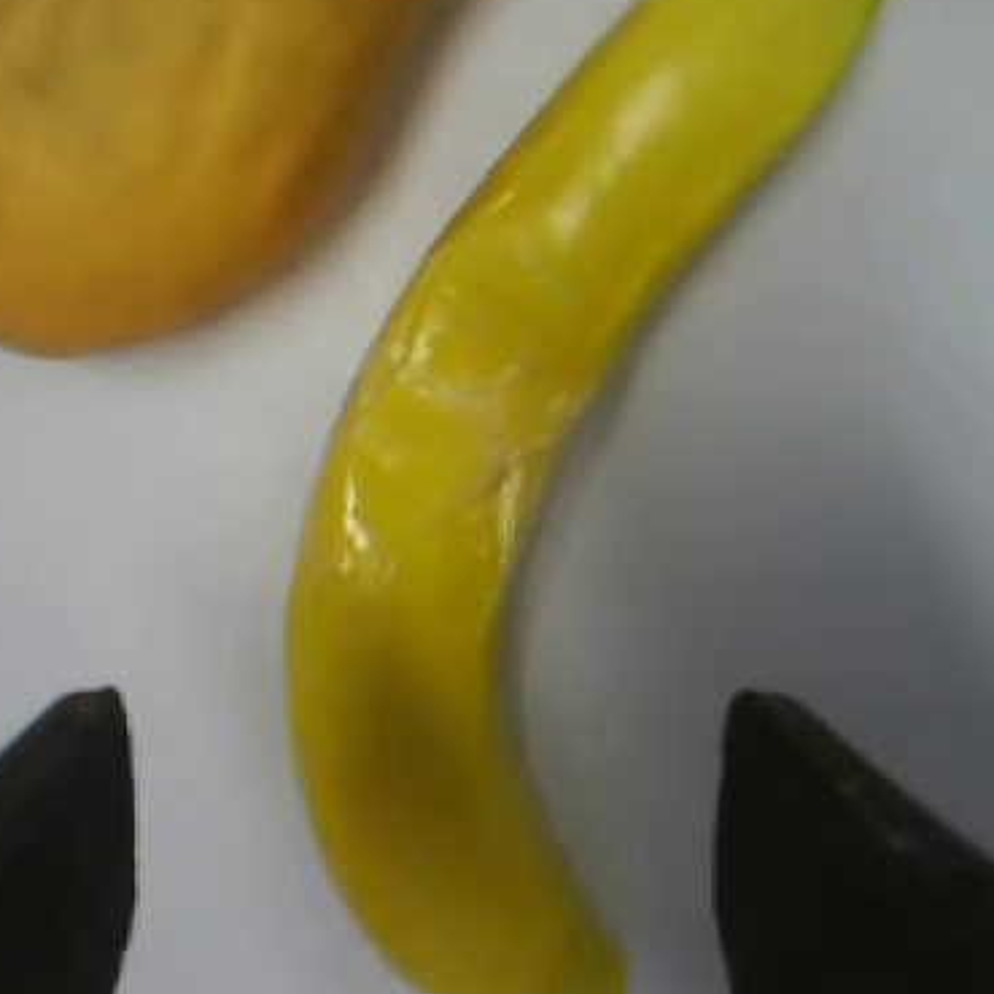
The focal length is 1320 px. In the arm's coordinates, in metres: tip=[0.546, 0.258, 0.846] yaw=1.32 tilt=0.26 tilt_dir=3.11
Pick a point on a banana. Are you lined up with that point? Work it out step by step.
Banana: pixel (472, 478)
Where the gripper would land: (442, 625)
Offset right in the image ≈ 0.004 m
Offset up in the image ≈ 0.021 m
Image right, in the arm's axes = (cos(yaw), sin(yaw)) = (cos(1.32), sin(1.32)) = (0.248, 0.969)
Image up, in the arm's axes = (-sin(yaw), cos(yaw)) = (-0.969, 0.248)
Move = offset right * image right + offset up * image up = 0.004 * (0.248, 0.969) + 0.021 * (-0.969, 0.248) = (-0.019, 0.009) m
New position = tip + move = (0.546, 0.258) + (-0.019, 0.009) = (0.527, 0.267) m
Length of the move = sqrt((-0.019)^2 + 0.009^2) = 0.021 m
Lined up (within 0.02 m)? 0.021 >= 0.02, so no
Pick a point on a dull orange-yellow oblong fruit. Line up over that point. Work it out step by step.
Dull orange-yellow oblong fruit: pixel (176, 74)
Where the gripper would land: (442, 625)
Offset right in the image ≈ -0.033 m
Offset up in the image ≈ 0.071 m
Image right, in the arm's axes = (cos(yaw), sin(yaw)) = (cos(1.32), sin(1.32)) = (0.248, 0.969)
Image up, in the arm's axes = (-sin(yaw), cos(yaw)) = (-0.969, 0.248)
Move = offset right * image right + offset up * image up = -0.033 * (0.248, 0.969) + 0.071 * (-0.969, 0.248) = (-0.077, -0.014) m
New position = tip + move = (0.546, 0.258) + (-0.077, -0.014) = (0.469, 0.244) m
Length of the move = sqrt((-0.077)^2 + (-0.014)^2) = 0.078 m
Already lined up (within 0.02 m)? 0.078 >= 0.02, so no
